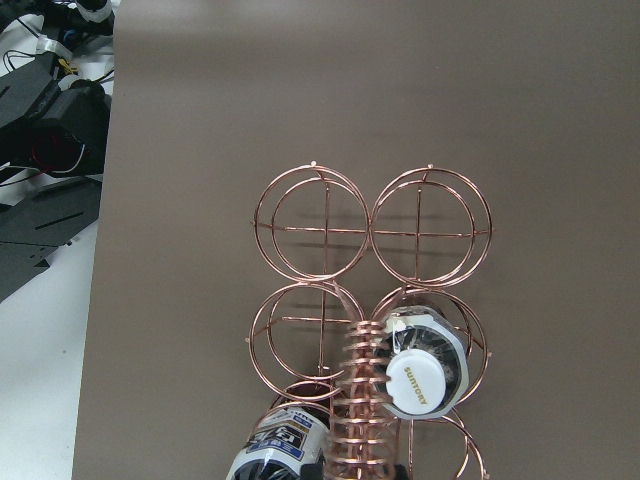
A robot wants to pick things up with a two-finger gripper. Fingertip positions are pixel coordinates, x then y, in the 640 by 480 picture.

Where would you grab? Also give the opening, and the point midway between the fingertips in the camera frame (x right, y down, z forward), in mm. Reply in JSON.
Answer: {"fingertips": [[324, 301], [330, 260]], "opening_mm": 41, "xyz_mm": [7, 38, 463]}

